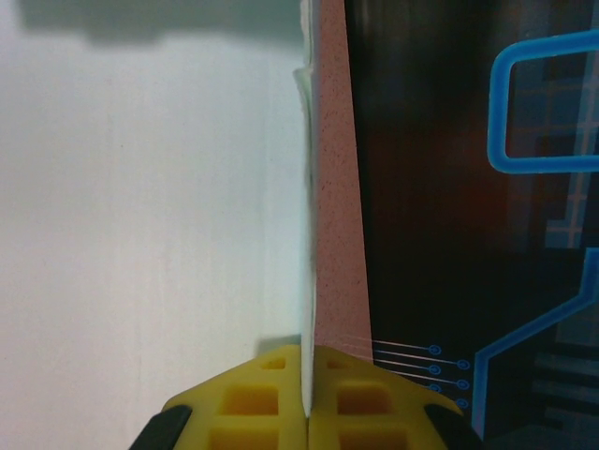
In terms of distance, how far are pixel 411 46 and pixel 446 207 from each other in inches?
7.48

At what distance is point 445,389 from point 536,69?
443mm

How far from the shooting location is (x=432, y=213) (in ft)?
1.504

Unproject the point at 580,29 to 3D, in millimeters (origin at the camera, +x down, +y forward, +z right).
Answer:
(-186, 339, 261)

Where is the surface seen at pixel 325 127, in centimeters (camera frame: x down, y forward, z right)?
(-9.5, 34.7, 2.3)

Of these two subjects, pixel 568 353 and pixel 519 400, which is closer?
pixel 568 353

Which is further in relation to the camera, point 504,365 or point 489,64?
point 504,365

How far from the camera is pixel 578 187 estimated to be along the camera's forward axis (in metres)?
0.386

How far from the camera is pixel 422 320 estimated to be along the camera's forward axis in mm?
521

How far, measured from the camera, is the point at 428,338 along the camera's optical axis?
0.529 m

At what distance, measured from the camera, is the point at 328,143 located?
13.94 inches

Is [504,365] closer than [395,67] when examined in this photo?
No

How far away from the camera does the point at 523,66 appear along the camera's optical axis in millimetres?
366

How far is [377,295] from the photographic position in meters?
0.536

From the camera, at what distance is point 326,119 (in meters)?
0.348

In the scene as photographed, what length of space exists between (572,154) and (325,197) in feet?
0.869

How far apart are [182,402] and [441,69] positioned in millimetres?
426
